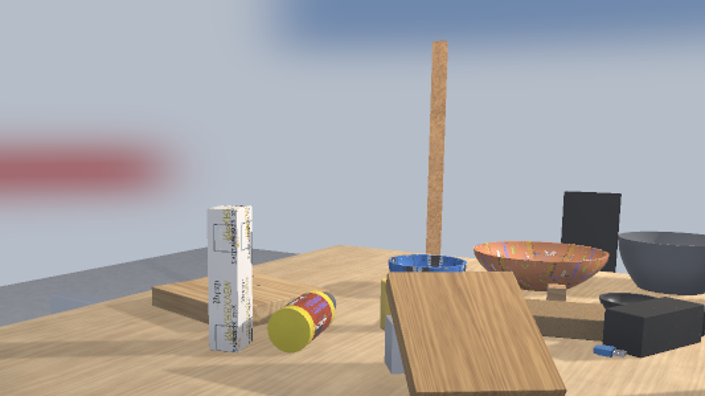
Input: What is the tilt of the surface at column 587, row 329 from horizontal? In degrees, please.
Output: 90 deg
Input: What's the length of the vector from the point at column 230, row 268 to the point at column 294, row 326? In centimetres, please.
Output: 9.6 cm
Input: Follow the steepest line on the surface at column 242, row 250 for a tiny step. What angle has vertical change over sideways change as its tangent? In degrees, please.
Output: 90 deg
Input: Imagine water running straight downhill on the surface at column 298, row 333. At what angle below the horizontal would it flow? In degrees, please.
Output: 90 deg
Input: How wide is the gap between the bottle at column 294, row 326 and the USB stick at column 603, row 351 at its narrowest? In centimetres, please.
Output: 29.8 cm
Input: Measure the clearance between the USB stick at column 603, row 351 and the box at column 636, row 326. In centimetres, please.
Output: 0.8 cm
